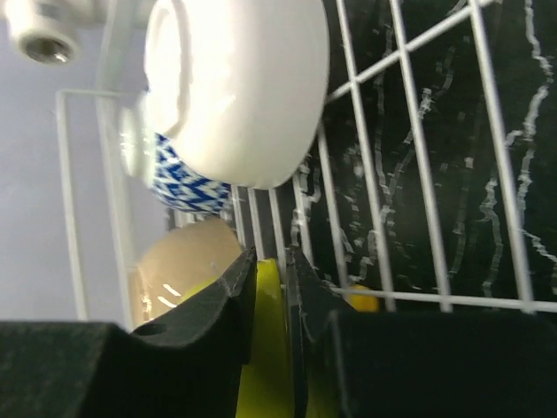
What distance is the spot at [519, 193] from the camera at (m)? 0.142
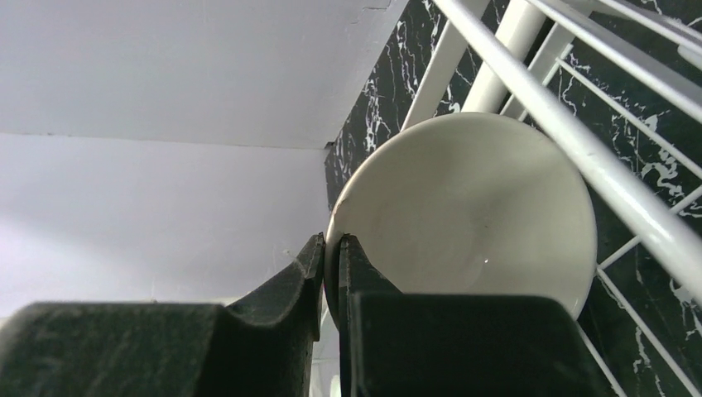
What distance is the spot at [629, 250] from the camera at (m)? 0.183
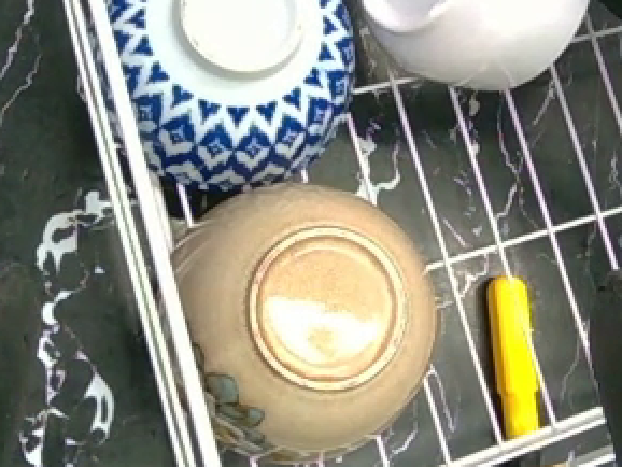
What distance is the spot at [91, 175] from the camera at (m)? 0.427
